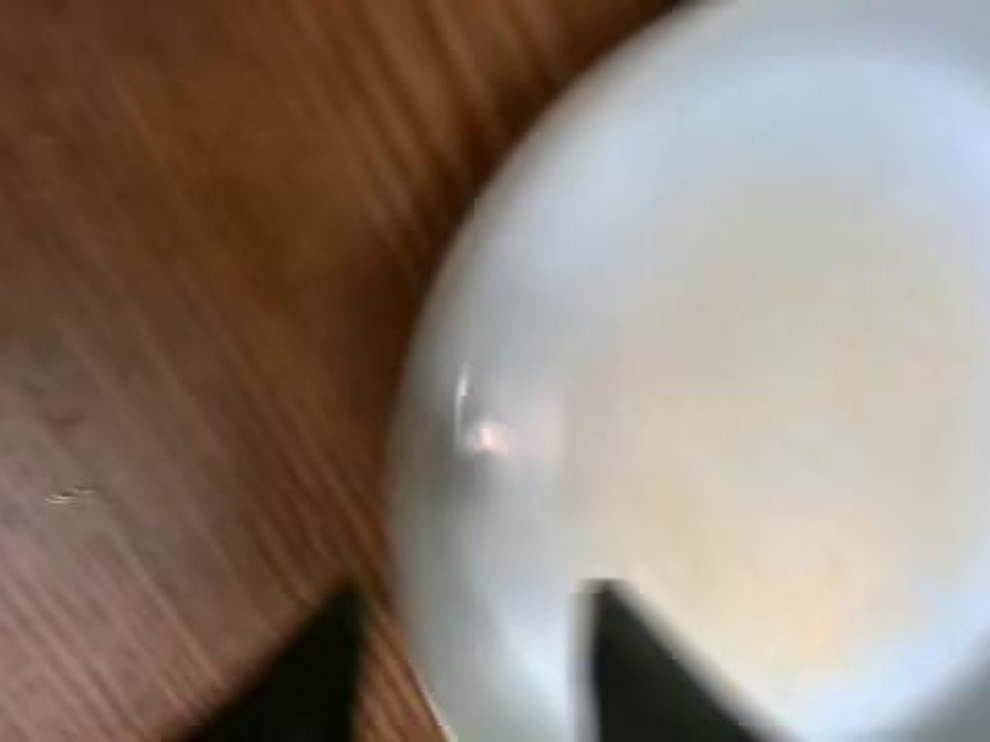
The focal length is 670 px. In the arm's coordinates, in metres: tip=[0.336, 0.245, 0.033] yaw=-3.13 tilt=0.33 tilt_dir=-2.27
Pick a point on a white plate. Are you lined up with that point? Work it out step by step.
White plate: pixel (848, 60)
Spot straight below the gripper: (430, 504)
Offset right in the image ≈ 0.076 m
Offset up in the image ≈ 0.084 m
Image right, in the arm's axes = (cos(yaw), sin(yaw)) = (cos(-3.13), sin(-3.13)) = (-1.000, -0.012)
Image up, in the arm's axes = (-sin(yaw), cos(yaw)) = (0.012, -1.000)
Move = offset right × image right + offset up × image up = 0.076 × (-1.000, -0.012) + 0.084 × (0.012, -1.000) = (-0.075, -0.085) m
Goal = tip + move = (0.336, 0.245) + (-0.075, -0.085) = (0.261, 0.160) m
Length of the move = √((-0.075)² + (-0.085)²) = 0.113 m
Lined up (within 0.02 m)? 0.113 ≥ 0.02, so no
